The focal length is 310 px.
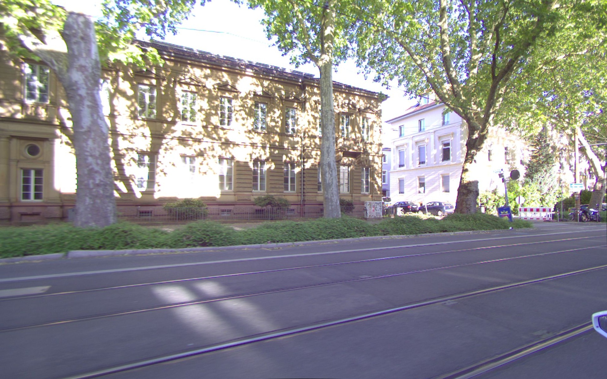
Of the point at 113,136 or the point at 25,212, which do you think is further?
the point at 113,136

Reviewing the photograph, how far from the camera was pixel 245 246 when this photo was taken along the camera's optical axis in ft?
33.2

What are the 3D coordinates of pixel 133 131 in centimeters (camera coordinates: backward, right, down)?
(-1888, -1045, -352)

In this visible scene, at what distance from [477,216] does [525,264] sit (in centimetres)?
1071

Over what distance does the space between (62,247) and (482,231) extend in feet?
54.3

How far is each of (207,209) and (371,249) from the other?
1443 cm

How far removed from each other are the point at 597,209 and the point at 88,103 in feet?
112

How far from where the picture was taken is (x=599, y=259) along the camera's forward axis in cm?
753

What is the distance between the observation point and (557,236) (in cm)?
1281

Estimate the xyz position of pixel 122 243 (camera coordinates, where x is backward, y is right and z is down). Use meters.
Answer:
(-8.87, -5.21, 1.41)

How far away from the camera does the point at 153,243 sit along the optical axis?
9.15 metres

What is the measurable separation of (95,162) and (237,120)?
14.0m

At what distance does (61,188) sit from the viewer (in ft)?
55.2

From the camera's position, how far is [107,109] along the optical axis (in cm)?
1848

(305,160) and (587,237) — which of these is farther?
(305,160)

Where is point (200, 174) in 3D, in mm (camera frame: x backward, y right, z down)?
(-20834, -7061, -1143)

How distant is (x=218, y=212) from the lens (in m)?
21.5

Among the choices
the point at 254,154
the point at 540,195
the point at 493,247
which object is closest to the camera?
the point at 493,247

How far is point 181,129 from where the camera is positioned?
66.9ft

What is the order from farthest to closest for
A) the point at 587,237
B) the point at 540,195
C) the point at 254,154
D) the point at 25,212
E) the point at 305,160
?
the point at 540,195 > the point at 305,160 > the point at 254,154 > the point at 25,212 > the point at 587,237

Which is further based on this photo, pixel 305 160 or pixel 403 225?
pixel 305 160

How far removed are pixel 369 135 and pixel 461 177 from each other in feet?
35.9

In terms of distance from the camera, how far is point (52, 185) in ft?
54.0
